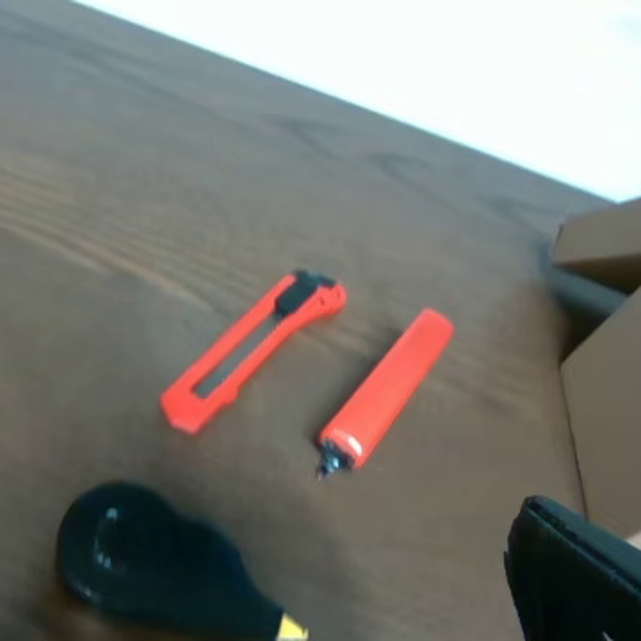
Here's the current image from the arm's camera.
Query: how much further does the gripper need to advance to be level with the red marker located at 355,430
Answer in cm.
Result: Approximately 13.7 cm.
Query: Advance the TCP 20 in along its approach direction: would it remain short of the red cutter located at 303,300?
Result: no
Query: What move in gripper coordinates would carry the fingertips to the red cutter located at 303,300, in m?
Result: Shift 0.036 m right, 0.060 m down and 0.227 m forward.
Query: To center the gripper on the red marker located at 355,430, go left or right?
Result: Looks like right.
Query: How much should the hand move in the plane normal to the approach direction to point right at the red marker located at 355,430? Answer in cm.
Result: Shift 5.1 cm right and 8.3 cm down.
